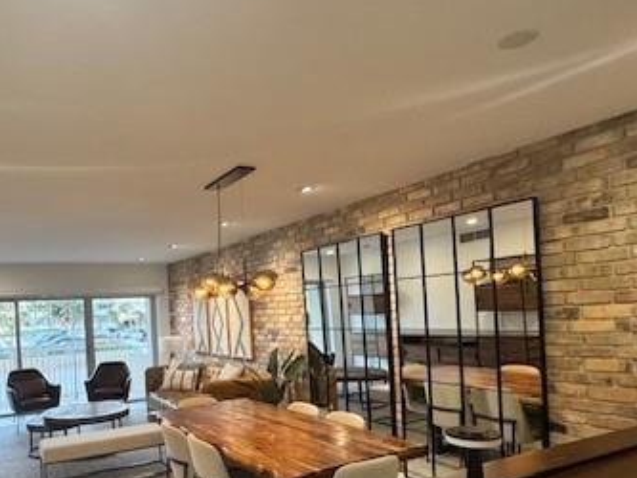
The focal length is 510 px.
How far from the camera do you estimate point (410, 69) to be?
253 cm

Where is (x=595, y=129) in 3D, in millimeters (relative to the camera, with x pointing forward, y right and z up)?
(3638, 1580, 604)

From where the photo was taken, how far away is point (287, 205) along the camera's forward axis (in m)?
5.16

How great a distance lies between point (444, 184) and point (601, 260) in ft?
4.35

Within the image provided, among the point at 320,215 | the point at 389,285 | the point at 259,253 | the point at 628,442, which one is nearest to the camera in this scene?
the point at 628,442

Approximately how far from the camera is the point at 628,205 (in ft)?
11.3

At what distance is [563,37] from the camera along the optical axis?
245cm

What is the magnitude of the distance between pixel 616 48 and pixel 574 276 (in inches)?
59.8

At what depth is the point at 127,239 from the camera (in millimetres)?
6521

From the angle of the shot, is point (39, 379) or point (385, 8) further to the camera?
point (39, 379)

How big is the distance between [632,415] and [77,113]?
11.7ft

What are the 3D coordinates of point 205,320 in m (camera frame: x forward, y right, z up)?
(8.14, -1.90, -1.35)

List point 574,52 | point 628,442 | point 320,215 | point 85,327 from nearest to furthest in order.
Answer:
point 628,442 < point 574,52 < point 320,215 < point 85,327

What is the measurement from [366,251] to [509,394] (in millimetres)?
1826

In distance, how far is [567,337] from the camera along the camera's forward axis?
3.68m

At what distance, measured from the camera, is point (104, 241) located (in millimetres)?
6562

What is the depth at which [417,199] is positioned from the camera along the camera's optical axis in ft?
15.5

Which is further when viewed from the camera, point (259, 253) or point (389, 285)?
point (259, 253)

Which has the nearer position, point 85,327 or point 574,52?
point 574,52

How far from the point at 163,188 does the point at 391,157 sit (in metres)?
1.73

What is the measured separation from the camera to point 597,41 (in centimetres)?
253

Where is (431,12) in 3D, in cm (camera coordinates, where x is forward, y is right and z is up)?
(209, 36, 78)

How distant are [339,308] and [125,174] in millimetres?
2696
